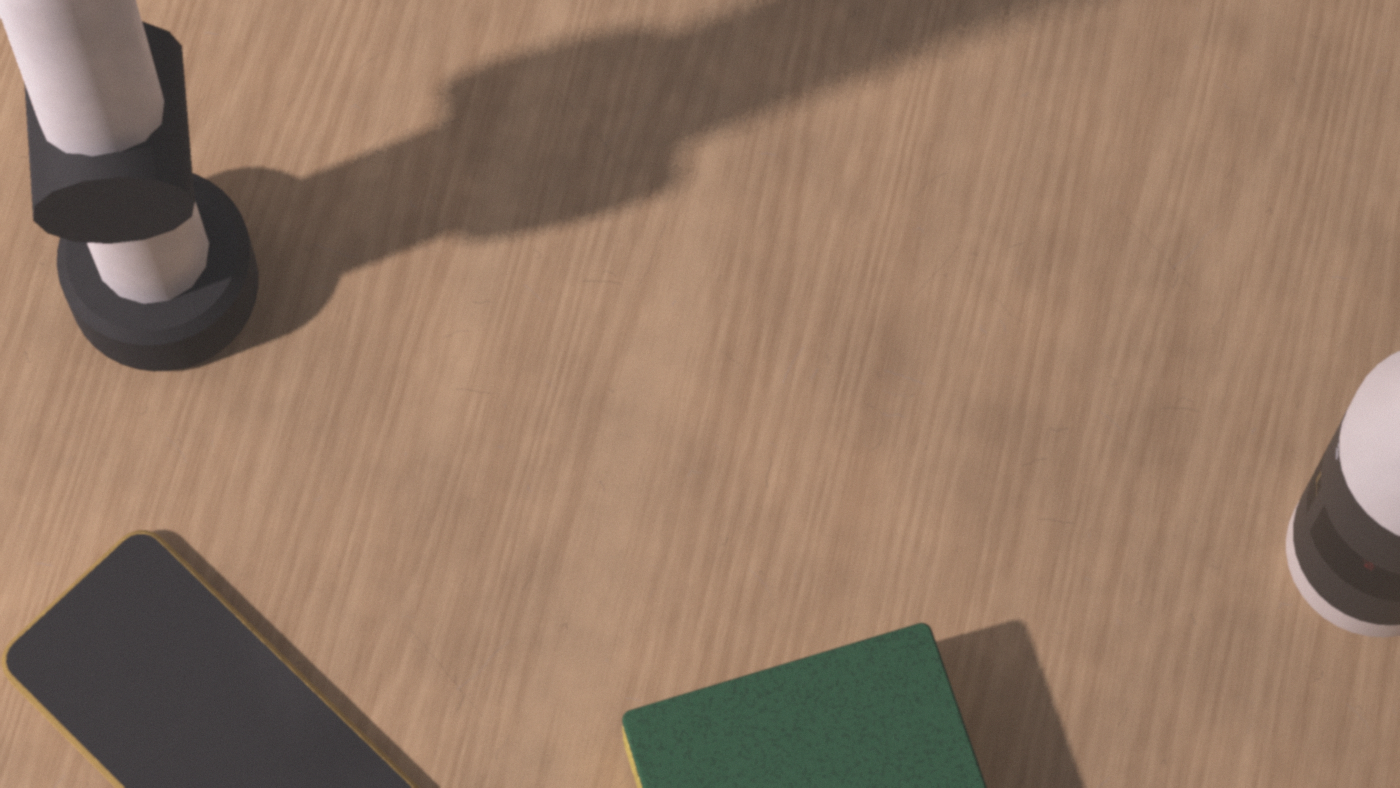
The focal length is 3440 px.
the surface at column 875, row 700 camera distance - 119.7 cm
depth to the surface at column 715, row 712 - 119.5 cm
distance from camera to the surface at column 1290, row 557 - 124.4 cm
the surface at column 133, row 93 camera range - 109.8 cm
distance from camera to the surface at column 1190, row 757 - 122.4 cm
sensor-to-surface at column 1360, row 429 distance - 112.9 cm
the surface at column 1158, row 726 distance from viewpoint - 122.8 cm
